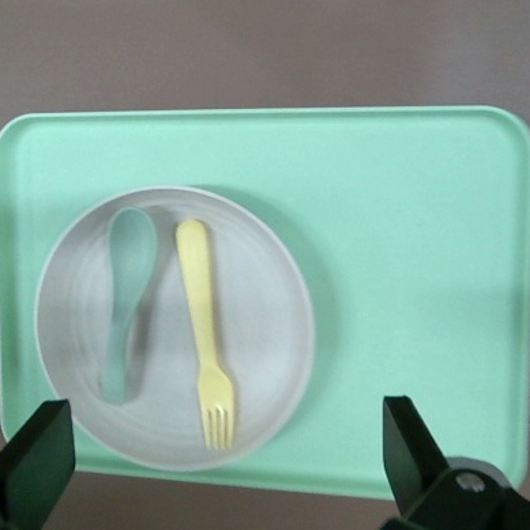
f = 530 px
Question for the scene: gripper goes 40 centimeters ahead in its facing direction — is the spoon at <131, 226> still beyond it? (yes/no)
No
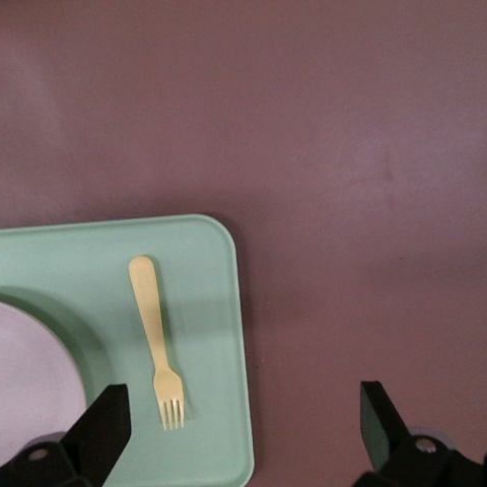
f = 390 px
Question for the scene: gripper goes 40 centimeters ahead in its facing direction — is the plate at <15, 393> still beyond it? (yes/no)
No
